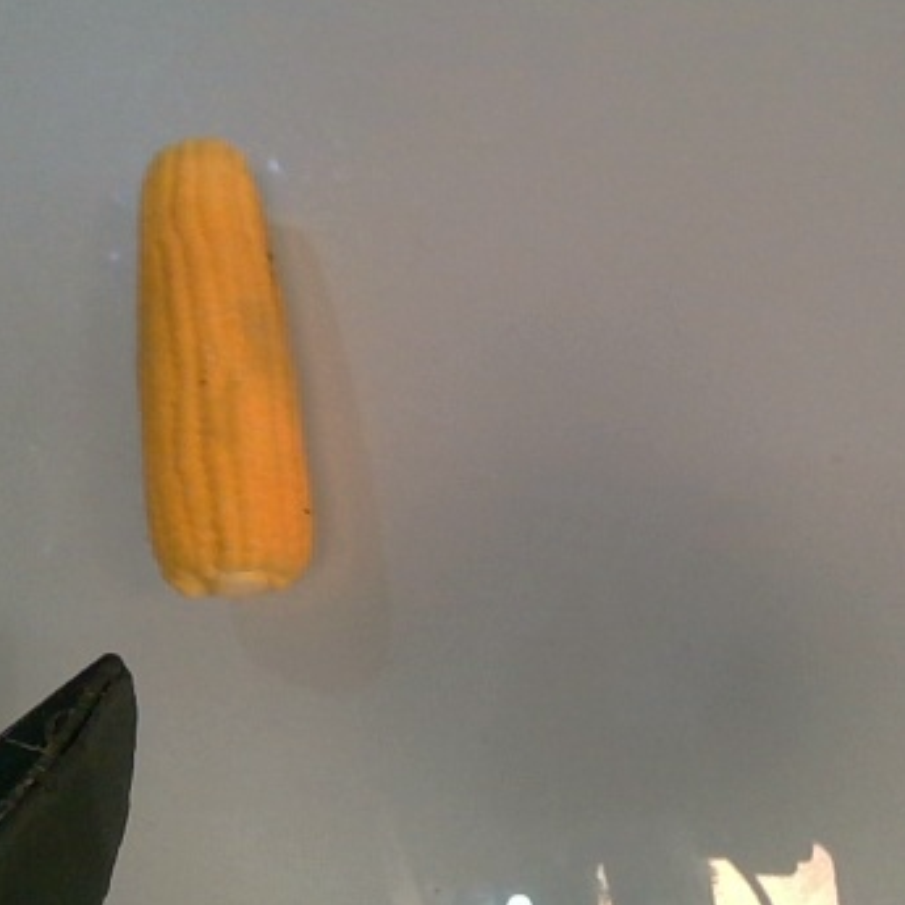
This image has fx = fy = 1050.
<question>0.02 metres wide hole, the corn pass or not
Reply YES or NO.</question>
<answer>NO</answer>
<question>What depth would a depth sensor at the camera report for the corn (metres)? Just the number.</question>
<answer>0.320</answer>
